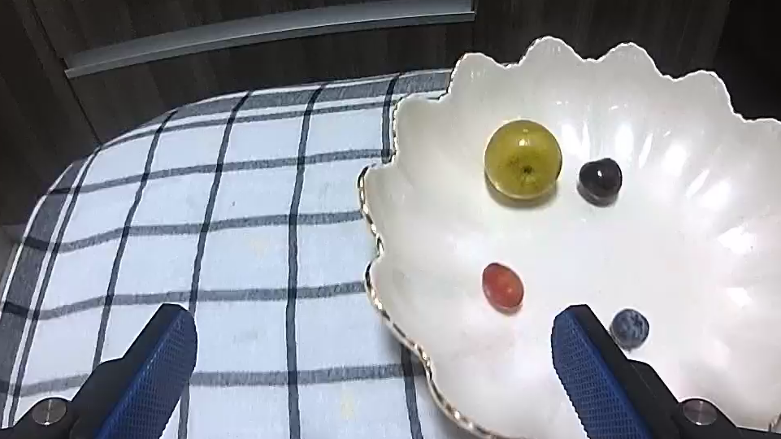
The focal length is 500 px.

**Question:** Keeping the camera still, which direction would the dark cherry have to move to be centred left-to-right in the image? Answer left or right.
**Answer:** left

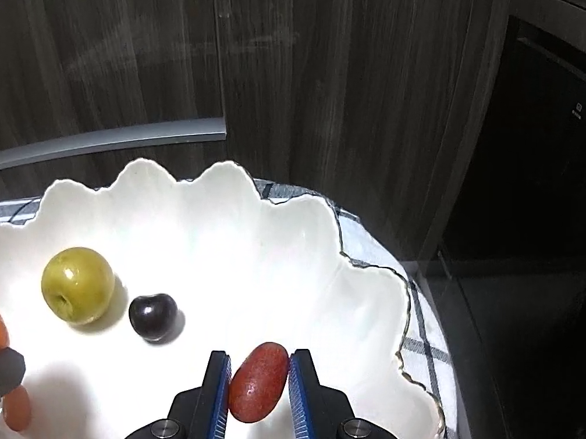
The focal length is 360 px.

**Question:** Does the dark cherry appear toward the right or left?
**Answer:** left

